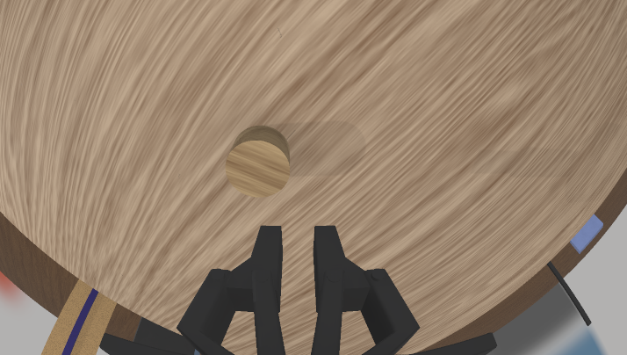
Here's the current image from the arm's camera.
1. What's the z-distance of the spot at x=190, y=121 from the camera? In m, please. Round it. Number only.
0.14
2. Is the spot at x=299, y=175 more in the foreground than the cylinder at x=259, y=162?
No.
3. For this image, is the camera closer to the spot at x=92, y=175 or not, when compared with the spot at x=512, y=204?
Yes.
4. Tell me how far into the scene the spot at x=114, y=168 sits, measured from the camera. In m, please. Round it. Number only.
0.15
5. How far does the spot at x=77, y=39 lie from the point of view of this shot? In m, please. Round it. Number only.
0.10
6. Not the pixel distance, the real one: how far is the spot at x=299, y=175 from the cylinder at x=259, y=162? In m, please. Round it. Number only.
0.04
